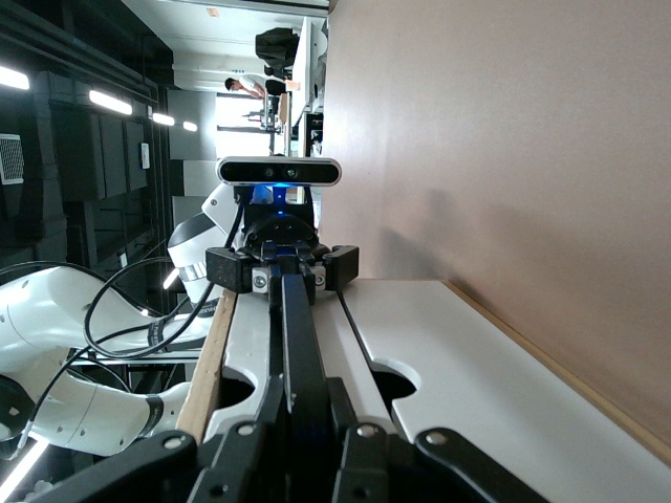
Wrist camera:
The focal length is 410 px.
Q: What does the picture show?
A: A sideways view of a white robot arm and black gripper hardware next to white panels in an indoor workspace.
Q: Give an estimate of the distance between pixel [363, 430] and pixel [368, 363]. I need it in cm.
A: 10.2
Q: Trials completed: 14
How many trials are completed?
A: 14 trials are completed.
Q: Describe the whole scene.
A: The view is turned sideways and looks along a black gripper towards a white robot arm with looping black cables and a bar-shaped camera with a blue light. White panels with dark cutouts and wooden edges lie beside a plain brownish surface. In the background, a person is near some desks in a room with a dark ceiling and bright strip lights.
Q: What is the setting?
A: An indoor workspace or lab
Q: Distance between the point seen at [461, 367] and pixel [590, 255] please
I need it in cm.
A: 9.0
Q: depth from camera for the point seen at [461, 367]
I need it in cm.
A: 20.7
